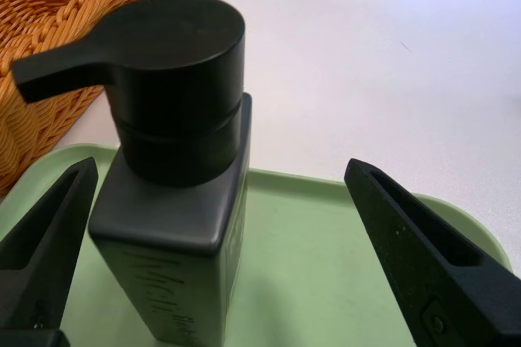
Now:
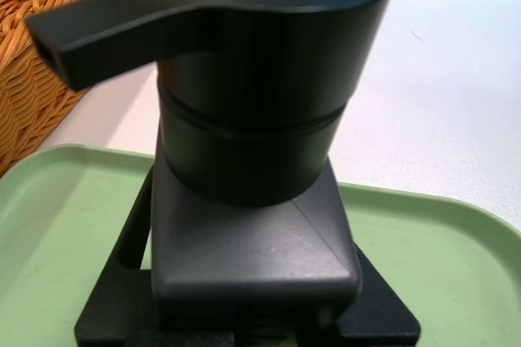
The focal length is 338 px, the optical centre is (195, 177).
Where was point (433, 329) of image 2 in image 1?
hidden
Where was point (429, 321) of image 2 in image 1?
hidden
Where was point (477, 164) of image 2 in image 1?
[451, 164]
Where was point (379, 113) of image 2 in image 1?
[366, 118]
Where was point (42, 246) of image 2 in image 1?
hidden
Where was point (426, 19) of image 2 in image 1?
[413, 30]
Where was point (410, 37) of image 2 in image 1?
[398, 46]
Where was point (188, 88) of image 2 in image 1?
on the gripper
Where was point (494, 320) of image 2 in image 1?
hidden
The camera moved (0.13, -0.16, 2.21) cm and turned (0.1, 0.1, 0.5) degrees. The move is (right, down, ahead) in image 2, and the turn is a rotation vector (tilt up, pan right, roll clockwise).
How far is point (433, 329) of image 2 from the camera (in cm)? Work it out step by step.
Same point in image 1: hidden, so can't triangulate
Depth ≈ 13.6 cm
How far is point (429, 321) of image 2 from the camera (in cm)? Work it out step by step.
Same point in image 1: hidden, so can't triangulate
Depth ≈ 13.8 cm
